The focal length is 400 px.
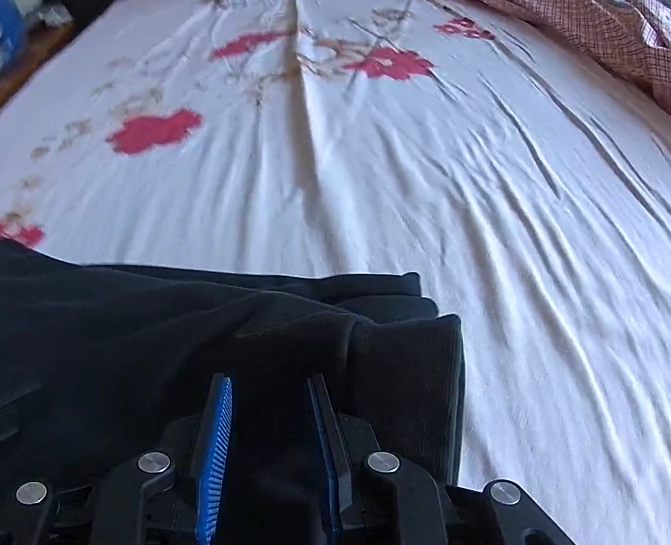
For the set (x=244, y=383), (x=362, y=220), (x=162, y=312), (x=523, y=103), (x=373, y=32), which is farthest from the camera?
(x=373, y=32)

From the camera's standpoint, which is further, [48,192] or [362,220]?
[48,192]

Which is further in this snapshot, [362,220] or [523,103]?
[523,103]

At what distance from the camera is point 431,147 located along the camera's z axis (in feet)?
1.079

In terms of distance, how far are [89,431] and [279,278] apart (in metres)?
0.134

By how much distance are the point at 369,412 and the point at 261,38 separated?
1.867ft

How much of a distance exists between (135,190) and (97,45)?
61.4cm

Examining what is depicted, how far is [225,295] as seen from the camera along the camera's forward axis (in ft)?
0.580

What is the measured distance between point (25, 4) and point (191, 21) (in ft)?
4.561

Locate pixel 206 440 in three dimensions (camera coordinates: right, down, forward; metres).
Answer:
(-0.028, 0.037, 0.080)

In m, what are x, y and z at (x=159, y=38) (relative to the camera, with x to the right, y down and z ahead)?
(-0.298, -0.431, 0.591)

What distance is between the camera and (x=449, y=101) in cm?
38.4

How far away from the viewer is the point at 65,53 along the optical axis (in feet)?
2.149

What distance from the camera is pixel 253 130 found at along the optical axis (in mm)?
352

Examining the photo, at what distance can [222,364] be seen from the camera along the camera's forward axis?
0.486 feet

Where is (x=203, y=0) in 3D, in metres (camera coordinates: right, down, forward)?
(-0.283, -0.655, 0.765)

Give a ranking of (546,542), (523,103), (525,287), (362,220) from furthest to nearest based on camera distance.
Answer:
(523,103)
(362,220)
(525,287)
(546,542)

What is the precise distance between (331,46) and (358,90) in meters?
0.149

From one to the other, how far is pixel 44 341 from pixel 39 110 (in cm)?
49.9

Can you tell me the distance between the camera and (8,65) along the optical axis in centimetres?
80.7

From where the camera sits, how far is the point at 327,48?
0.482 meters

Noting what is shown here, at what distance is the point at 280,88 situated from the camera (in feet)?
1.322

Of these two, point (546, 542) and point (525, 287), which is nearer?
point (546, 542)
